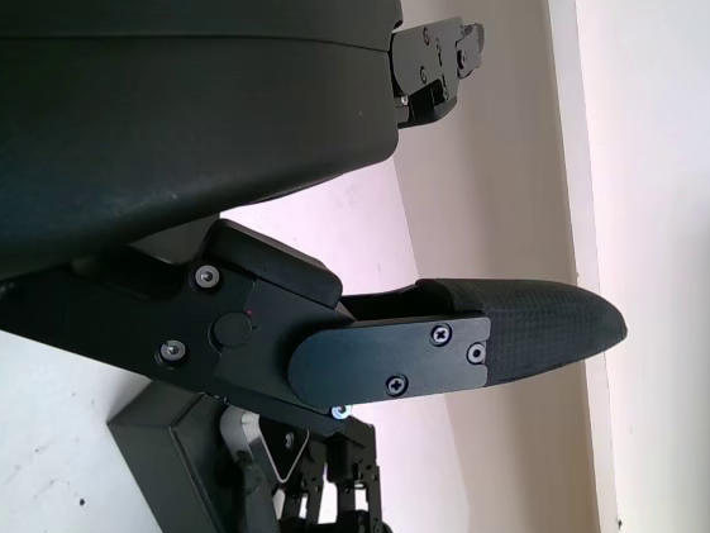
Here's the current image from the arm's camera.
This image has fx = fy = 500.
**Question:** Taking depth into account, what's the distance between the box at column 176, row 476 and the spot at pixel column 470, row 205?
Options: 6.7 in | 1.5 in | 14.0 in | 3.2 in
**Answer:** 14.0 in

**Question:** How much is the distance from the spot at pixel column 657, row 256 to the spot at pixel column 622, row 289?
Options: 0.6 in | 1.0 in | 1.6 in
**Answer:** 1.6 in

**Question:** Q: distance between the spot at pixel column 672, row 108 and the spot at pixel column 591, row 131?
Options: 1.2 in | 2.3 in
**Answer:** 2.3 in

